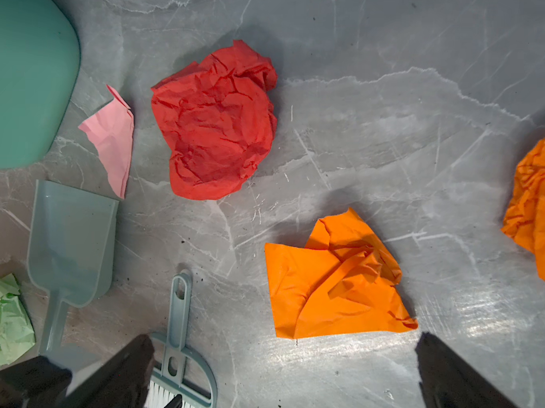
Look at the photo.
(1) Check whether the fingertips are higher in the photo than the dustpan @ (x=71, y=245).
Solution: No.
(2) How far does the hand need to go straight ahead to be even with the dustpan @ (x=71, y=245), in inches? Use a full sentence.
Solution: Projected onto the approach axis, the distance from the fingertips to the dustpan @ (x=71, y=245) comes to 8 in.
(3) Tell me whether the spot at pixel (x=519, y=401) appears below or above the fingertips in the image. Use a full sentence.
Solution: The spot at pixel (x=519, y=401) appears below the fingertips in the image.
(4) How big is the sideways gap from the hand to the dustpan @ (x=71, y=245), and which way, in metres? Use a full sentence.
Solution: Lining my fingers up with the dustpan @ (x=71, y=245) takes a sideways move of 0.25 m left.
